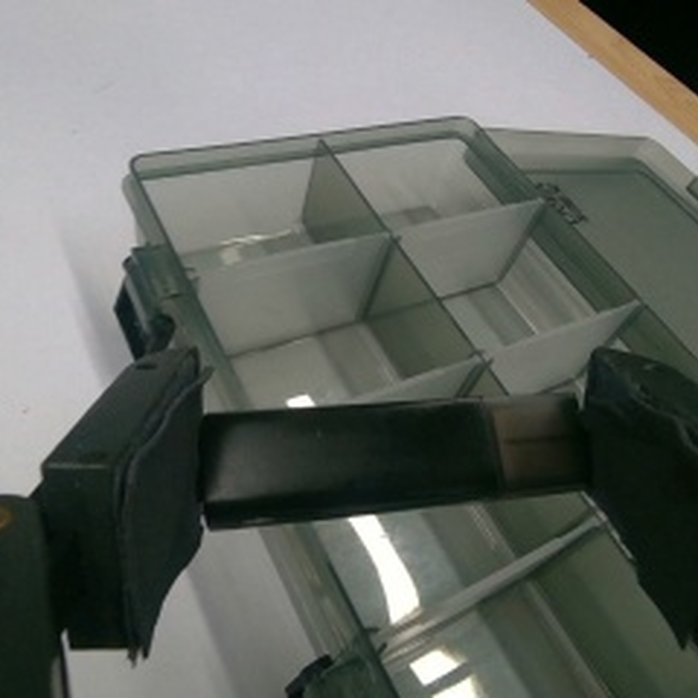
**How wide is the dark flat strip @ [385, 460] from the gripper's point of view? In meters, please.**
0.014 meters

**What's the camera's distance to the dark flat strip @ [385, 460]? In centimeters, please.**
8.4 centimeters

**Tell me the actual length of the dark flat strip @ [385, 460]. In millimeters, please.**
52 millimeters

